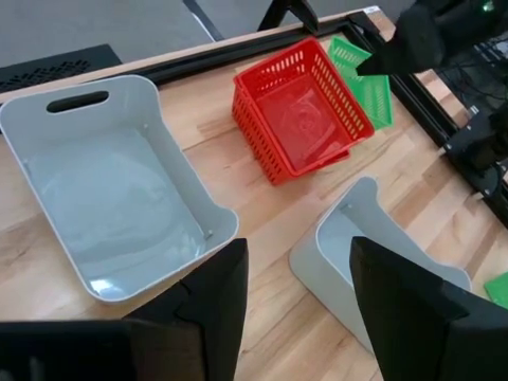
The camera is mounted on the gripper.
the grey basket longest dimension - 8 in
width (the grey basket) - 6 in
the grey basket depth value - 14 in
